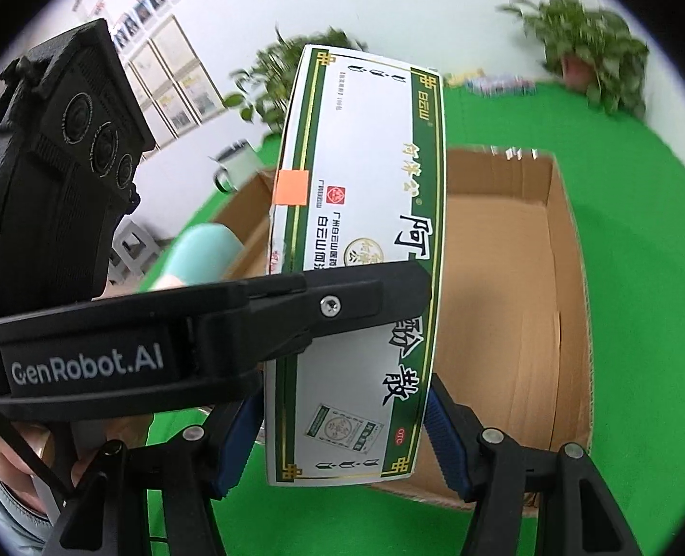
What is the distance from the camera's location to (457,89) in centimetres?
68.8

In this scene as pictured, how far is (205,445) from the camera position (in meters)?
0.07

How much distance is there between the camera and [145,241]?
7.429 feet

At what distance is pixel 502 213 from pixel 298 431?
311mm

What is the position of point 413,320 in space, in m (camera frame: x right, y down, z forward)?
(0.025, 0.015, 0.101)

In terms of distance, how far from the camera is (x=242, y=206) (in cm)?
42.5

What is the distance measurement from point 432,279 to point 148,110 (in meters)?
1.92

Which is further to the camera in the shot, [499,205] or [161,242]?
[161,242]

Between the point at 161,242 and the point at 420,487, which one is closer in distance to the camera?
the point at 420,487

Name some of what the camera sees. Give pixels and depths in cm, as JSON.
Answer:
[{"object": "box", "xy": [365, 234], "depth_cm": 9.7}]

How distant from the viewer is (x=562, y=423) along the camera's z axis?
0.14m

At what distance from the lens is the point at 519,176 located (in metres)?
0.29

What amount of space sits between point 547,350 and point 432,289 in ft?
0.53

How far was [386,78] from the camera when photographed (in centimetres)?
9.9

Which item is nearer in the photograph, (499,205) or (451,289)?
(451,289)

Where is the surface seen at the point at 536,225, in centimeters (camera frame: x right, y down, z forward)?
(21.2, -6.1, 27.0)

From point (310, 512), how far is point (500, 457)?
186 millimetres

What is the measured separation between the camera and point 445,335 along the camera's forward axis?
9.14 inches
